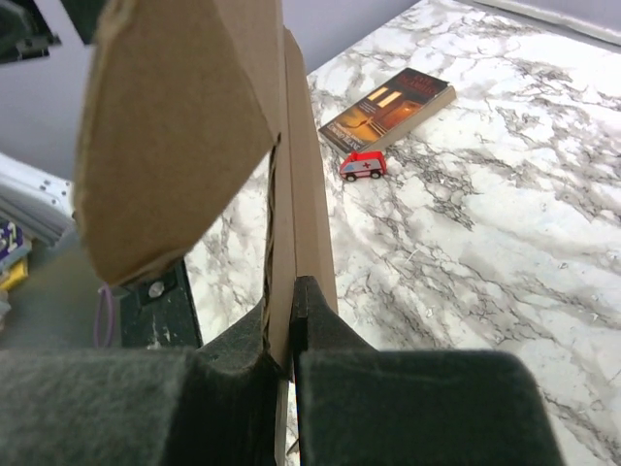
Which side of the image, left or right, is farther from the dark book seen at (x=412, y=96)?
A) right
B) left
B

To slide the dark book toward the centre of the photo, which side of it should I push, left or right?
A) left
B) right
B

